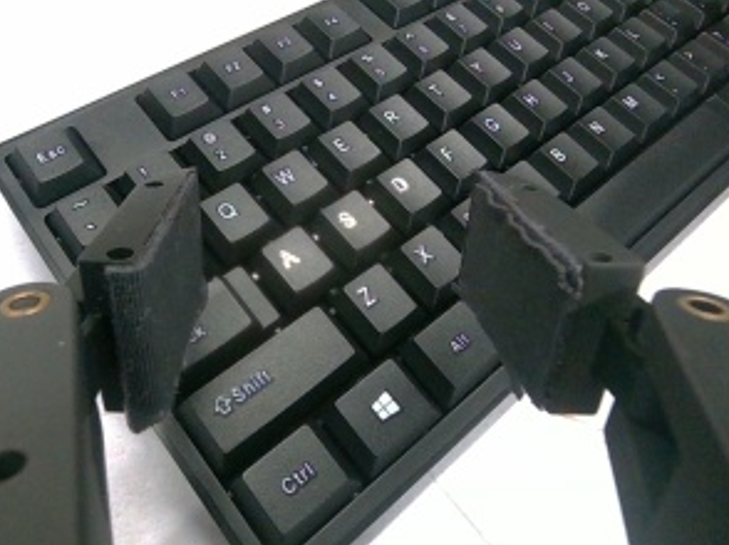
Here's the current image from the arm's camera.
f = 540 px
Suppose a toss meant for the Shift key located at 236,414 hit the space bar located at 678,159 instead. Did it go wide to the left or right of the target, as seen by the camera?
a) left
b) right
b
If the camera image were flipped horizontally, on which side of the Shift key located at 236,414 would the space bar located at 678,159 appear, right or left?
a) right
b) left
b
